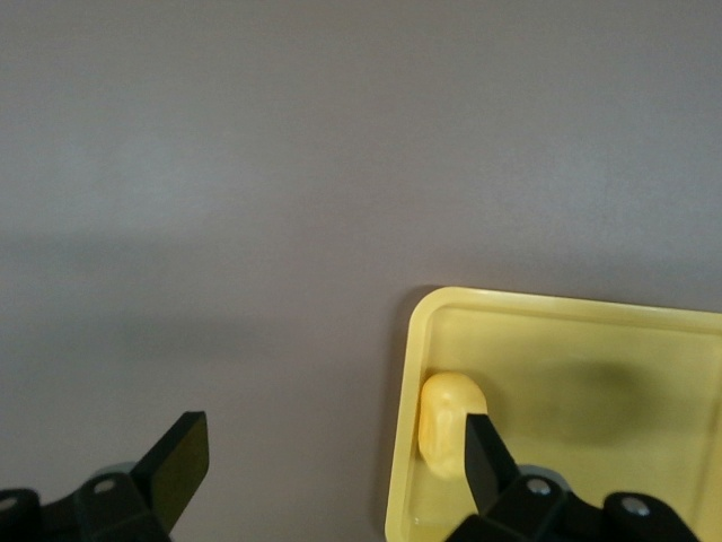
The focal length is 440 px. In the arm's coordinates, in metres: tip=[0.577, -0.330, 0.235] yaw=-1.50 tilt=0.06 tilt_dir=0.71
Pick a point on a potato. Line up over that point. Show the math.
Potato: pixel (448, 420)
Spot straight below the gripper: (363, 333)
Error right in the image ≈ 0.071 m
Error up in the image ≈ -0.068 m
Image right, in the arm's axes = (cos(yaw), sin(yaw)) = (cos(-1.50), sin(-1.50)) = (0.071, -0.997)
Image up, in the arm's axes = (-sin(yaw), cos(yaw)) = (0.997, 0.071)
Move = error right × image right + error up × image up = 0.071 × (0.071, -0.997) + (-0.068) × (0.997, 0.071) = (-0.063, -0.076) m
Goal = tip + move = (0.577, -0.330) + (-0.063, -0.076) = (0.514, -0.406) m
Distance to move = √((-0.063)² + (-0.076)²) = 0.099 m
Lined up to begin with (within 0.02 m)? 0.099 ≥ 0.02, so no
